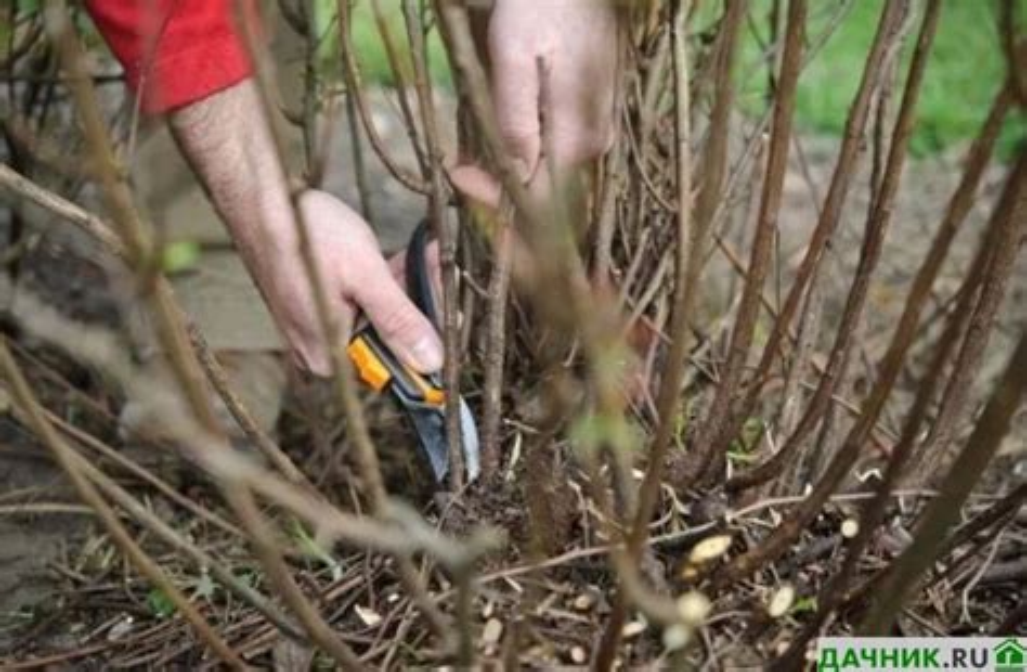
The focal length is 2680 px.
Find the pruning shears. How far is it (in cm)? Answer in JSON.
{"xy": [414, 382], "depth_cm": 172.1}
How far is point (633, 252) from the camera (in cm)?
178.6
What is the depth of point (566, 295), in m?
1.346
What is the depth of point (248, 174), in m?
1.716
